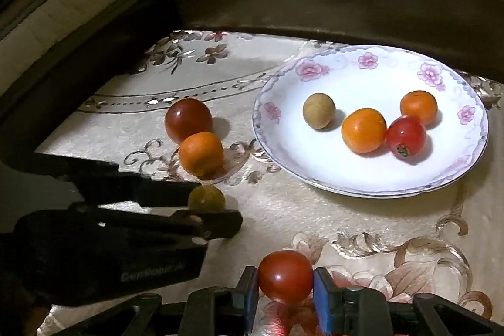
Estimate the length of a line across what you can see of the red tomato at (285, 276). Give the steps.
True span ≈ 2.5 cm
Edge pixels: (285, 249), (285, 306)
Span in pixels = 306 - 249 = 57 px
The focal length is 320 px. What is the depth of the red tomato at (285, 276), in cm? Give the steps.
Depth = focal length * true span / span in pixels = 320 * 2.5 / 57 = 14.0 cm
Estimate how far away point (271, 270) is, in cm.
13.3
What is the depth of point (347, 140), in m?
0.225
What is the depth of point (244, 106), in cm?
29.7
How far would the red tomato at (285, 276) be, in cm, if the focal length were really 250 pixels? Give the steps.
Depth = focal length * true span / span in pixels = 250 * 2.5 / 57 = 11.0 cm
